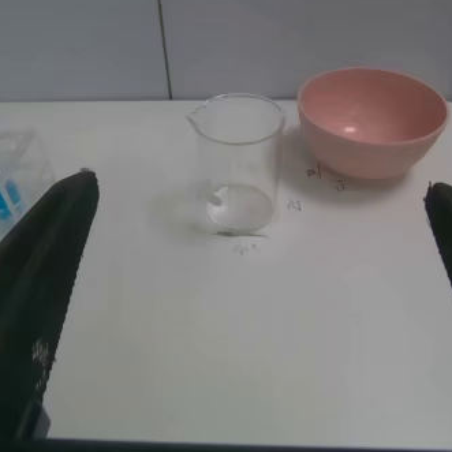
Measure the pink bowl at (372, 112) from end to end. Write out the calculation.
True size ≈ 14.0 cm
Endpoints: (301, 123), (444, 123)
Size in the image = 444 - 301 = 143 px
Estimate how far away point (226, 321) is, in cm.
35.1
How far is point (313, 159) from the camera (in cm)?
49.3
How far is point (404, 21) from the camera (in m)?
0.515
